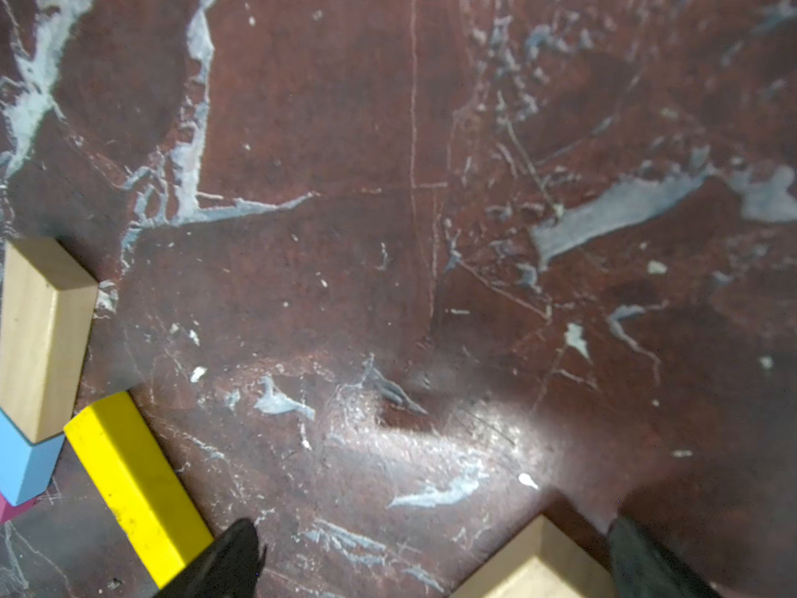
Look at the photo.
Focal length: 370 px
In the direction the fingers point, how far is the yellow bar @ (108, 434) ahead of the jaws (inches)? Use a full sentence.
Depth-wise, along the approach, the yellow bar @ (108, 434) lies in front of the fingers by 2.0 inches.
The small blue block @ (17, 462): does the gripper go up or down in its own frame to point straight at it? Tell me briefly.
It's down.
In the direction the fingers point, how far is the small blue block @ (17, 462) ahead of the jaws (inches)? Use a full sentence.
Depth-wise, along the approach, the small blue block @ (17, 462) lies in front of the fingers by 2.8 inches.
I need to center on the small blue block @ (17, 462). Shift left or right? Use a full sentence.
Horizontally, the small blue block @ (17, 462) is offset from the gripper to the left.
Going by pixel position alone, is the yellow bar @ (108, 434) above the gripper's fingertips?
Yes.
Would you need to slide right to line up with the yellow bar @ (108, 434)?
no
